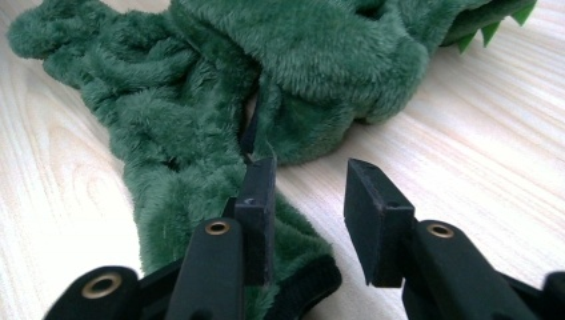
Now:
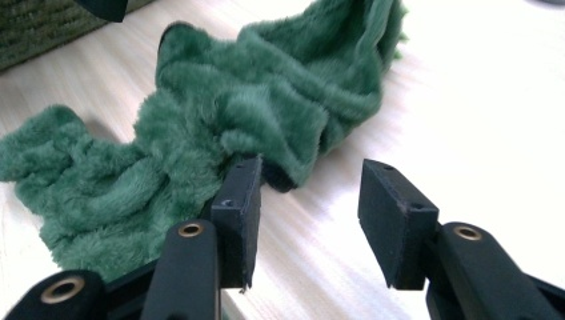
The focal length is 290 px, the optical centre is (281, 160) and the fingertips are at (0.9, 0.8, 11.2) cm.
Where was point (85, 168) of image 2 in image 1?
[115, 31]
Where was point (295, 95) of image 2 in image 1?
out of view
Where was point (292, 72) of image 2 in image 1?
out of view
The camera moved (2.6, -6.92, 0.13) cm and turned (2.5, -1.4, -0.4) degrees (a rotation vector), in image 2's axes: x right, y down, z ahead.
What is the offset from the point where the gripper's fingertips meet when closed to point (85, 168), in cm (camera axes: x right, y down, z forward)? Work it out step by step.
In image 1: (115, 31)
Lens distortion: small
With the camera's turn undone = (115, 31) rotated by (-2.5, 1.4, 0.4) degrees = (128, 46)
Shift in y = 46 - 168 = -122 px
Pixels from centre = 46 - 160 = -114 px
Depth = (focal length × move down - pixels from centre × move ahead) / shift = (290 × (-6.92) - (-114) × 0.13) / (-122) = (-2006.8 - (-14.82)) / (-122) = -1991.98 / (-122) = 16.3 cm
Right of the camera = (x - centre x) × depth / focal length = (85 - 281) × 16.3 / 290 = -11.0 cm
Down from the camera = (y - centre y) × depth / focal length = (168 - 160) × 16.3 / 290 = 0.4 cm
From the fingertips = (right, down, depth) - fingertips = (-11.0, 0.4, 16.3) - (0.9, 0.8, 11.2) = (-11.9, -0.4, 5.1) cm
Between the fingers? no
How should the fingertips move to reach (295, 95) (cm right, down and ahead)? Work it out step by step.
In image 1: out of view, so can't triangulate
Depth ≈ 15.3 cm
Right of the camera = (x - centre x) × depth / focal length = (295 - 281) × 15.3 / 290 = 0.7 cm
Down from the camera = (y - centre y) × depth / focal length = (95 - 160) × 15.3 / 290 = -3.4 cm
From the fingertips = (right, down, depth) - fingertips = (0.7, -3.4, 15.3) - (0.9, 0.8, 11.2) = (-0.2, -4.2, 4.1) cm
Between the fingers? no
